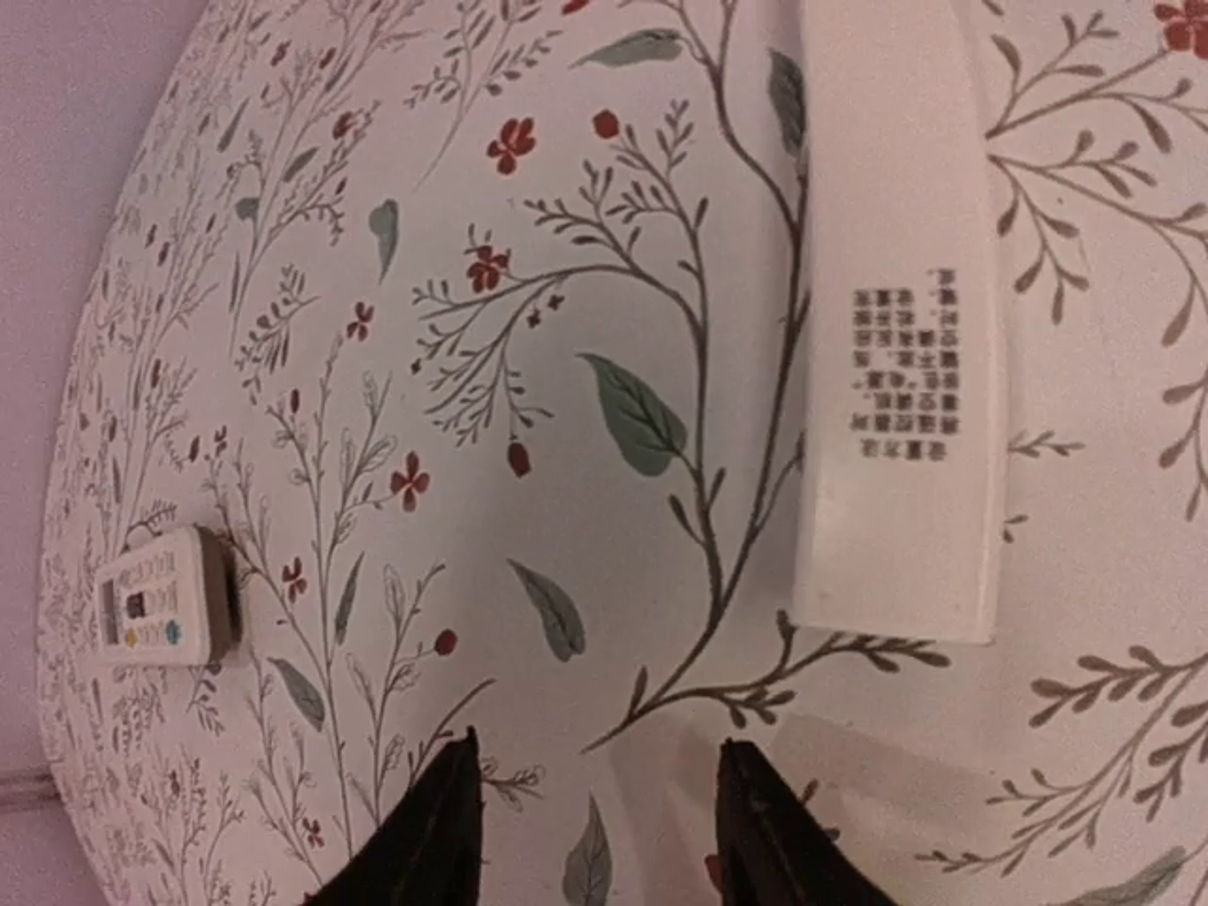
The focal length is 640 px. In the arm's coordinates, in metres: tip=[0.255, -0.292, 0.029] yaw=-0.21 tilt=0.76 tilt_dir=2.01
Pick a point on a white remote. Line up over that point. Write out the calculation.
White remote: at (161, 595)
Going straight down, the gripper lands at: (672, 725)
Gap right in the image ≈ -0.189 m
Gap up in the image ≈ 0.010 m
Image right, in the arm's axes = (cos(yaw), sin(yaw)) = (cos(-0.21), sin(-0.21)) = (0.978, -0.208)
Image up, in the arm's axes = (-sin(yaw), cos(yaw)) = (0.208, 0.978)
Move = gap right * image right + gap up * image up = -0.189 * (0.978, -0.208) + 0.010 * (0.208, 0.978) = (-0.183, 0.049) m
New position = tip + move = (0.255, -0.292) + (-0.183, 0.049) = (0.072, -0.243) m
Length of the move = sqrt((-0.183)^2 + 0.049^2) = 0.189 m
Lined up before the move (within 0.02 m)? 0.189 >= 0.02, so no
